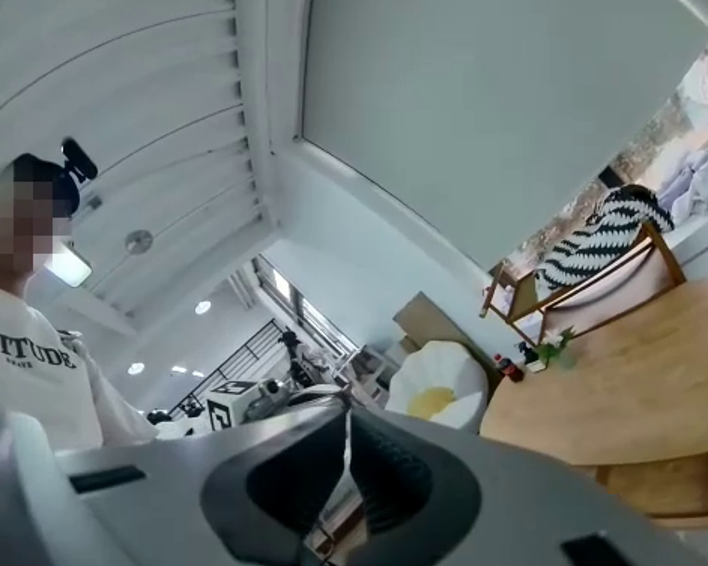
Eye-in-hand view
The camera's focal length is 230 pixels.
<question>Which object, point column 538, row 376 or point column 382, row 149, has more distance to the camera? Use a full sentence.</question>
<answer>Between point column 538, row 376 and point column 382, row 149, the object deeper in the scene is point column 382, row 149.</answer>
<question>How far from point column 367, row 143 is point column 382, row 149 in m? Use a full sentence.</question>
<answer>As the crow flies, point column 382, row 149 to point column 367, row 143 is 0.13 meters.</answer>
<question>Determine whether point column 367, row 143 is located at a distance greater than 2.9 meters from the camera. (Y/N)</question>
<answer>N</answer>
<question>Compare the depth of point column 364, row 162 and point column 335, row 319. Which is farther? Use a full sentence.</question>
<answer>From the camera's viewpoint, the farther of point column 364, row 162 and point column 335, row 319 is point column 335, row 319.</answer>
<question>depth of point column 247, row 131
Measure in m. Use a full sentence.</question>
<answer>Measured from the camera, point column 247, row 131 is 1.70 meters away.</answer>
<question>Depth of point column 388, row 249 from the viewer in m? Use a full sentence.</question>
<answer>The range from the camera to point column 388, row 249 is 1.69 meters.</answer>
